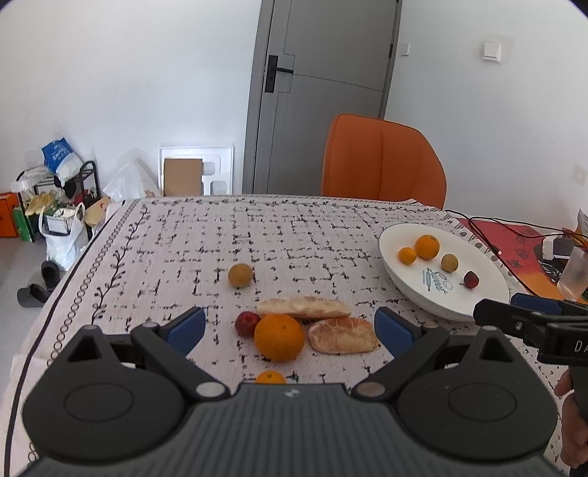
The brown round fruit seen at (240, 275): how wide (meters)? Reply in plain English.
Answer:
The estimated width of the brown round fruit seen at (240, 275) is 0.027m.
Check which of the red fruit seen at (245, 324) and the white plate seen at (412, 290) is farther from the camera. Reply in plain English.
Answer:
In this photo, of the red fruit seen at (245, 324) and the white plate seen at (412, 290), the more distant one is the white plate.
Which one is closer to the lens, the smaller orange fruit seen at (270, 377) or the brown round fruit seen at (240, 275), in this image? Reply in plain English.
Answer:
In the depth comparison of the smaller orange fruit seen at (270, 377) and the brown round fruit seen at (240, 275), the closer one is the smaller orange fruit.
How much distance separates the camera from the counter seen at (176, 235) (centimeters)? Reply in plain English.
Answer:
The camera is separated from the counter seen at (176, 235) by 36.2cm.
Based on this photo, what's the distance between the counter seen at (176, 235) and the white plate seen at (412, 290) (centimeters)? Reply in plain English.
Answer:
The real-world distance between the counter seen at (176, 235) and the white plate seen at (412, 290) is approximately 31.1cm.
